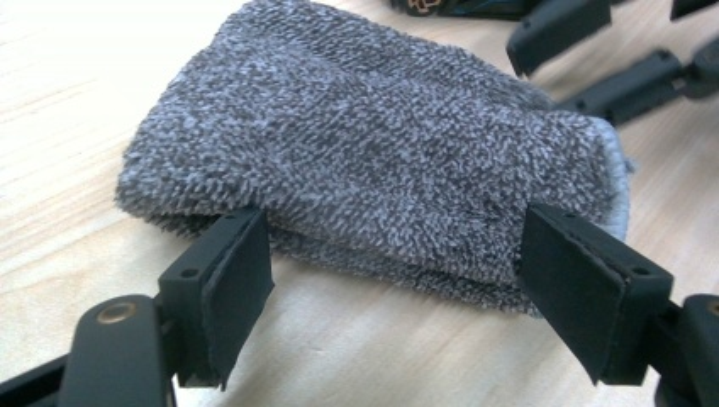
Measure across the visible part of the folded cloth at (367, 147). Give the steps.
Actual size ≈ 13.0 cm
Endpoints: (161, 97), (627, 210)
Size in the image = √((627 - 161)² + (210 - 97)²) = 480 px
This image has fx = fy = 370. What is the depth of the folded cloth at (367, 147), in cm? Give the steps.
Distance from the camera = focal length × actual size / size in the image = 370 × 13.0 / 480 = 10.0 cm
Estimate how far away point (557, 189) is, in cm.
9.7
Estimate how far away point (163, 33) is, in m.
0.16
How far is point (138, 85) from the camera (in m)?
0.14
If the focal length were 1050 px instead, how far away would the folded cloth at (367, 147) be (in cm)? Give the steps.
Distance from the camera = focal length × actual size / size in the image = 1050 × 13.0 / 480 = 28.4 cm
